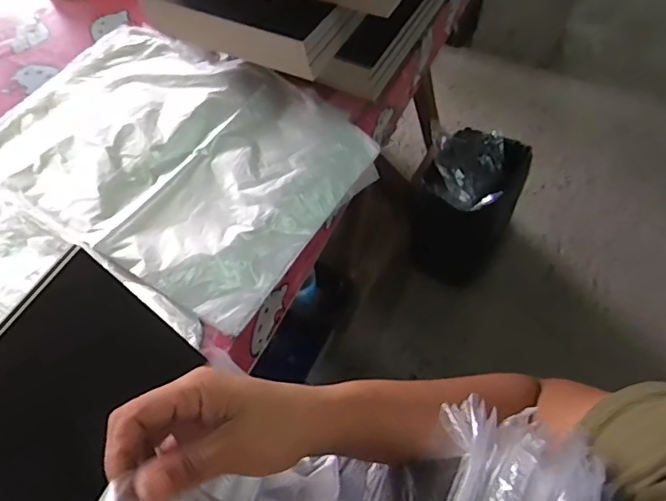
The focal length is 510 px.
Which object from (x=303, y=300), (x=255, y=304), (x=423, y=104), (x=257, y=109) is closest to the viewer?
(x=255, y=304)

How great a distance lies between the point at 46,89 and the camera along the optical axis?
715 mm

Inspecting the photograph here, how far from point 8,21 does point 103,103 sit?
316 mm

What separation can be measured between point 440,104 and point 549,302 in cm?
82.1

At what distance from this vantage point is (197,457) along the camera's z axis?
248 mm

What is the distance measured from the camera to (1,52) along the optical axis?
785 millimetres

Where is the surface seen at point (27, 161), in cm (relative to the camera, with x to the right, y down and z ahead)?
(-38.1, -11.1, 63.3)

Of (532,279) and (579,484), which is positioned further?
(532,279)

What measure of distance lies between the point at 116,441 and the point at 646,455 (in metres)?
0.26

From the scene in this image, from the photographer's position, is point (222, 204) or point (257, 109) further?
point (257, 109)

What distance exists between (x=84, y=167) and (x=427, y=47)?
0.52 meters

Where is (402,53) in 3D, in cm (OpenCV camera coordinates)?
(9.7, -27.5, 71.0)

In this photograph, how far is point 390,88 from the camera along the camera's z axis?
700 mm

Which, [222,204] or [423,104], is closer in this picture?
[222,204]

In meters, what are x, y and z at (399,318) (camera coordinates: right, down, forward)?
(0.170, 0.172, 1.286)

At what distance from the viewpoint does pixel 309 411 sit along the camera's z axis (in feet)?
0.95

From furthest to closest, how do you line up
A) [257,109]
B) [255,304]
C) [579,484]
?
[257,109] > [255,304] > [579,484]

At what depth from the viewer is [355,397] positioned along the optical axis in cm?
30.5

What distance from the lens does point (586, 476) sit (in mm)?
251

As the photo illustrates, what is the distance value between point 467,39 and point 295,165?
1.63 meters

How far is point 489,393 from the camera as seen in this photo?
374 millimetres

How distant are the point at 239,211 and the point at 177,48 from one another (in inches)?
13.03

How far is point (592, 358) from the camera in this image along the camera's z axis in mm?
1411
